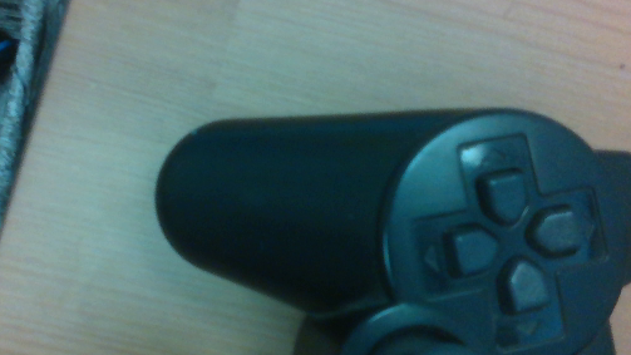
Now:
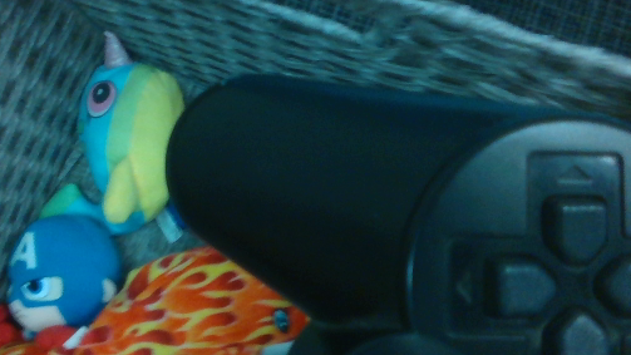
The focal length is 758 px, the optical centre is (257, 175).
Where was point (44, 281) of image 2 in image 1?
out of view
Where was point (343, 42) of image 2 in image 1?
out of view
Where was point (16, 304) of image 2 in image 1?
out of view
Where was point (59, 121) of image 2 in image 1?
out of view
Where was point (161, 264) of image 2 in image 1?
out of view
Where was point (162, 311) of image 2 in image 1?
out of view
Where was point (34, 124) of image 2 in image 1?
out of view
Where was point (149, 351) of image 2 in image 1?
out of view
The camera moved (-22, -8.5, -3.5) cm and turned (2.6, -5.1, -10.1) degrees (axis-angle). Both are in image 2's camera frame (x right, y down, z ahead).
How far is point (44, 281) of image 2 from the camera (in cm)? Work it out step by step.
In image 1: out of view, so can't triangulate
Estimated depth: about 60.0 cm
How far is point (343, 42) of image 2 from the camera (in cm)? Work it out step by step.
In image 1: out of view, so can't triangulate
Estimated depth: about 42.1 cm
